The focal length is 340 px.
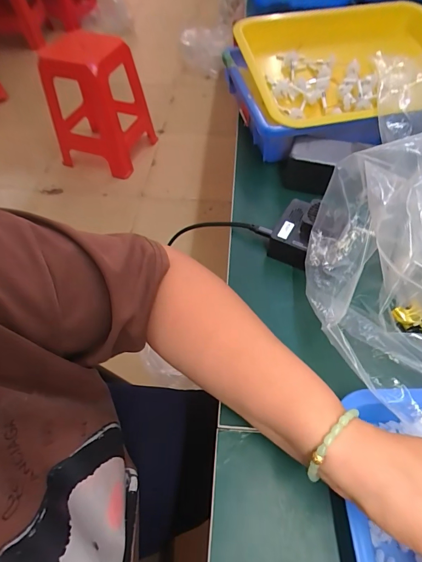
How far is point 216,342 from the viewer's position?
261 mm

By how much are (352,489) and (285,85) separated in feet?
1.66

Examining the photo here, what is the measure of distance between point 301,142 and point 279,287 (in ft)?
0.66

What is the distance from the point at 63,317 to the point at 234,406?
143 millimetres

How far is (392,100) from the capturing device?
424mm

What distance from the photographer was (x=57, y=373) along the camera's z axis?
0.24 m

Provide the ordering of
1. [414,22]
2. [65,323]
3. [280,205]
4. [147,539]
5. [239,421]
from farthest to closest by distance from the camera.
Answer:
[414,22], [147,539], [280,205], [239,421], [65,323]

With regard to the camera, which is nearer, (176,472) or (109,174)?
(176,472)

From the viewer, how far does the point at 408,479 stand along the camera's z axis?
18.8 centimetres

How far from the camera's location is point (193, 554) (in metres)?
0.50

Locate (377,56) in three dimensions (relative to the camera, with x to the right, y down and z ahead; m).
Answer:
(0.235, -0.316, 0.476)

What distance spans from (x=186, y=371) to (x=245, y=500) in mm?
108

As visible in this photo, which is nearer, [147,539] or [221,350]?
[221,350]

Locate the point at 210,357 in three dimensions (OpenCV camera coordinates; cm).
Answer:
(-0.1, 5.9, 25.8)

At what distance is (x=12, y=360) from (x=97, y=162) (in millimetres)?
1507

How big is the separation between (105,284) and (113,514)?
0.631 feet

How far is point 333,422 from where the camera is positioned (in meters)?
0.21

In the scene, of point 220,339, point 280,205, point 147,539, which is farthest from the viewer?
point 147,539

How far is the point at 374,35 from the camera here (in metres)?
0.60

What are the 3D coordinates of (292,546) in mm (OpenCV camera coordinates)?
(59, 194, 247)

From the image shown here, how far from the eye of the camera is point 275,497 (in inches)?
10.42

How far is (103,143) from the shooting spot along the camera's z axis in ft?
5.07

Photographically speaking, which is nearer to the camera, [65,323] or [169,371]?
[65,323]
